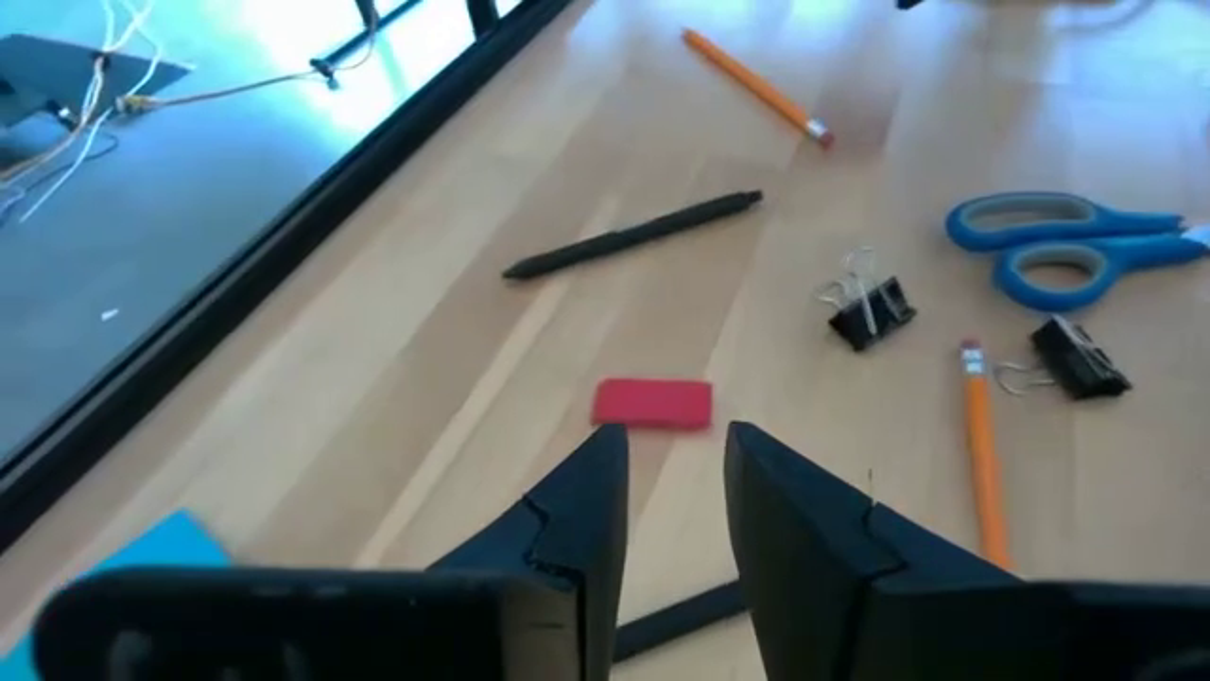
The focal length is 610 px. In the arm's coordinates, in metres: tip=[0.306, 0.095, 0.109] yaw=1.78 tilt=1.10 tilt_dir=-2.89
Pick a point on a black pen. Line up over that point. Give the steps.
Black pen: pixel (666, 619)
Spot straight below the gripper: (677, 653)
Offset right in the picture ≈ -0.002 m
Offset up in the picture ≈ 0.009 m
Picture right, in the arm's axes = (cos(yaw), sin(yaw)) = (cos(1.78), sin(1.78)) = (-0.208, 0.978)
Picture up, in the arm's axes = (-sin(yaw), cos(yaw)) = (-0.978, -0.208)
Move = offset right * picture right + offset up * picture up = -0.002 * (-0.208, 0.978) + 0.009 * (-0.978, -0.208) = (-0.008, -0.004) m
New position = tip + move = (0.306, 0.095) + (-0.008, -0.004) = (0.298, 0.091) m
Distance to move = sqrt((-0.008)^2 + (-0.004)^2) = 0.009 m
Lined up already (within 0.02 m)? 0.009 < 0.02, so yes
